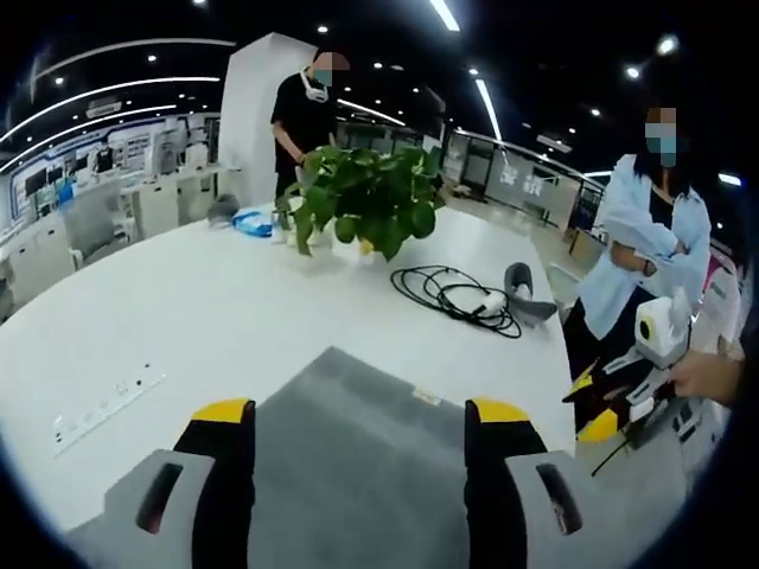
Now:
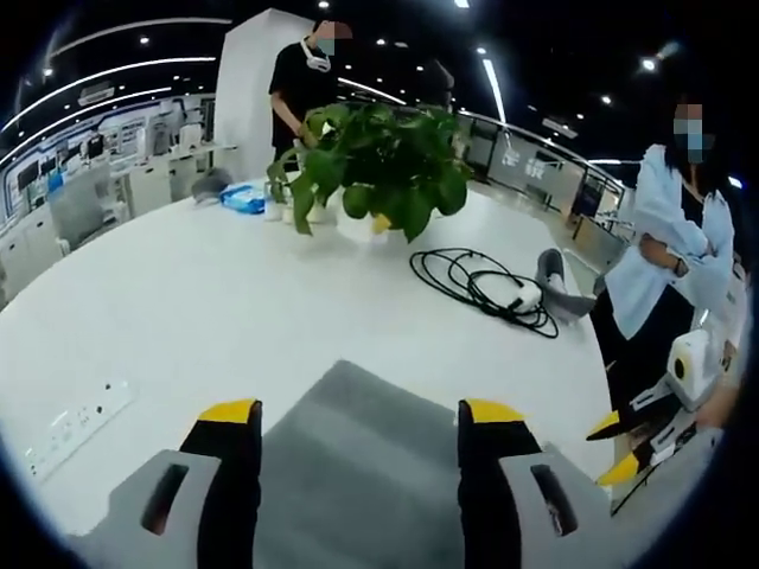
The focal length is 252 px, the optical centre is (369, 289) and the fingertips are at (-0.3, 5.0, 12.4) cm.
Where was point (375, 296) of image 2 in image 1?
[360, 305]
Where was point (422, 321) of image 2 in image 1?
[397, 323]
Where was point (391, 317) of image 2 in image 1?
[372, 319]
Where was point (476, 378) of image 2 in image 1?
[438, 366]
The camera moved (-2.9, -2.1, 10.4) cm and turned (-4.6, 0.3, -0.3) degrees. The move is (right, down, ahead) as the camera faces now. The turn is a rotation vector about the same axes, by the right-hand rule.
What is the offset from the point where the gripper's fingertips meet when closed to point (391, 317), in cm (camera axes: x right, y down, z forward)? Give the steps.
In image 1: (372, 319)
Lens distortion: too large to triangulate
Estimated depth ≈ 34.8 cm
Right of the camera ≈ 3.2 cm
Down from the camera ≈ 3.9 cm
Offset = (right, down, depth) - fingertips = (3.2, 3.9, 34.8) - (-0.3, 5.0, 12.4) = (3.5, -1.1, 22.4) cm
Between the fingers? no
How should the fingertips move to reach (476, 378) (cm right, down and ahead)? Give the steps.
In image 1: (438, 366)
Lens distortion: too large to triangulate
Estimated depth ≈ 27.8 cm
Right of the camera ≈ 13.3 cm
Down from the camera ≈ 11.1 cm
Offset = (right, down, depth) - fingertips = (13.3, 11.1, 27.8) - (-0.3, 5.0, 12.4) = (13.6, 6.1, 15.4) cm
Between the fingers? no
